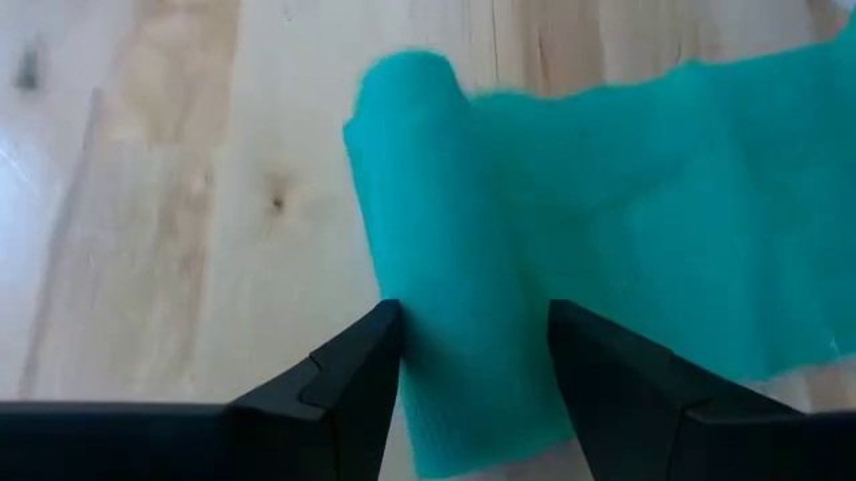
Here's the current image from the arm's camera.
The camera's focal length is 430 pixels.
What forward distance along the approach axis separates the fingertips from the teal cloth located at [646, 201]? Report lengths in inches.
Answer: 1.5 in
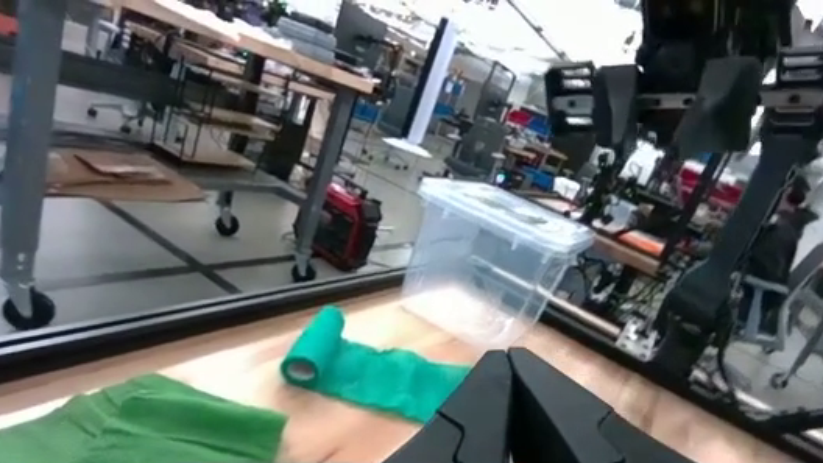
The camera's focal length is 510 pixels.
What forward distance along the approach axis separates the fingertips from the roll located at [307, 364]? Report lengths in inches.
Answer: 11.0 in
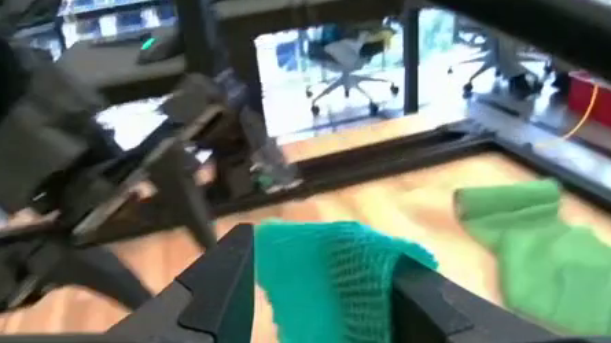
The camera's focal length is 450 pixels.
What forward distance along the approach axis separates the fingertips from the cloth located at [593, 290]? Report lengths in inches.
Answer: 8.5 in
